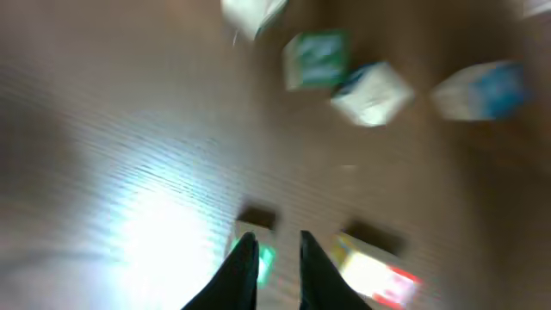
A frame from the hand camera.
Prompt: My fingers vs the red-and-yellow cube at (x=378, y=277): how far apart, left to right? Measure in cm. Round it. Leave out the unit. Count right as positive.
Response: 7

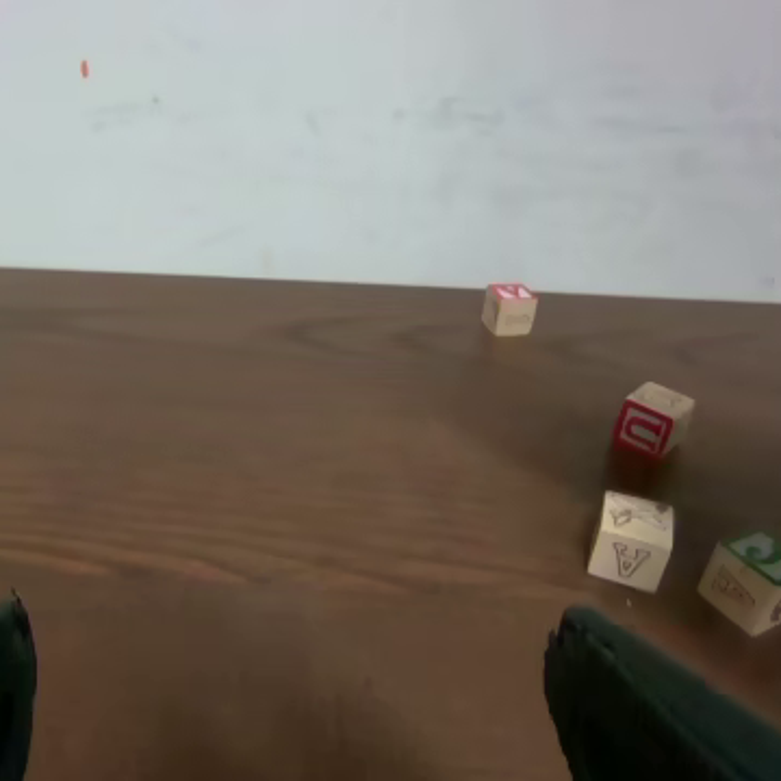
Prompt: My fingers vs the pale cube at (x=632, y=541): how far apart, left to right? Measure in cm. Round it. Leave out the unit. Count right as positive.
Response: 15

